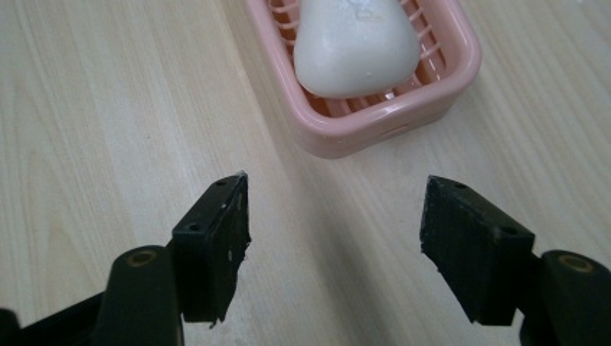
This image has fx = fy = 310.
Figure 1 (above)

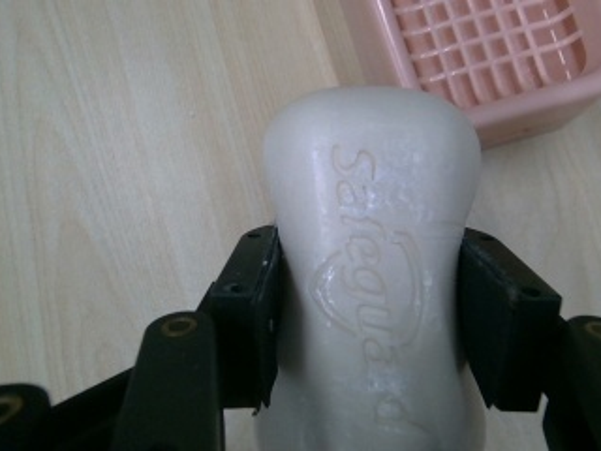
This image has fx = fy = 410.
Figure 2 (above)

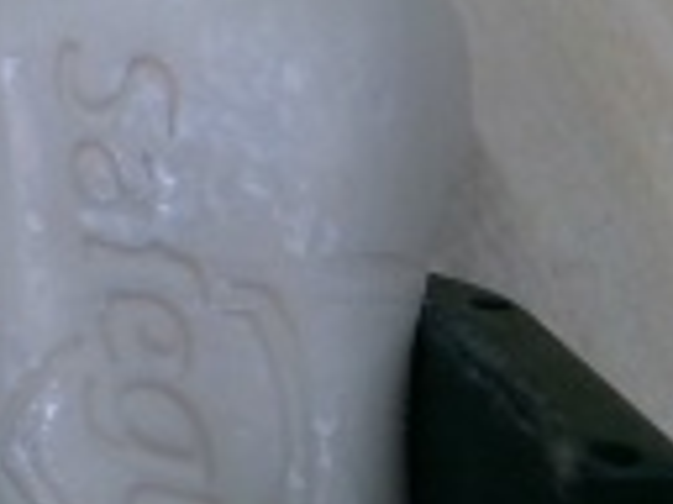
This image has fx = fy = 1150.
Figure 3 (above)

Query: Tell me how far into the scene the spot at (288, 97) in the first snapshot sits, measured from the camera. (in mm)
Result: That's 129mm.
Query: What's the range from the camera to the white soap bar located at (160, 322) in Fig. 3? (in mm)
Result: About 71mm.
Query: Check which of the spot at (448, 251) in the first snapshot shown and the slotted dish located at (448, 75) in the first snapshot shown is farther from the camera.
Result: The slotted dish located at (448, 75) in the first snapshot shown is the more distant one.
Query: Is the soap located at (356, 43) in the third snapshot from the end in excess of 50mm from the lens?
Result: Yep.
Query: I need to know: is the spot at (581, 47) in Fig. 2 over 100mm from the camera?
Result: Yep.
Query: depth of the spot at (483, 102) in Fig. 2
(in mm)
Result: The camera is 140mm from the spot at (483, 102) in Fig. 2.
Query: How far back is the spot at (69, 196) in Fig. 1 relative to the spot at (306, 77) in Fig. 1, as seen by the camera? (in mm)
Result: My estimate is 36mm.
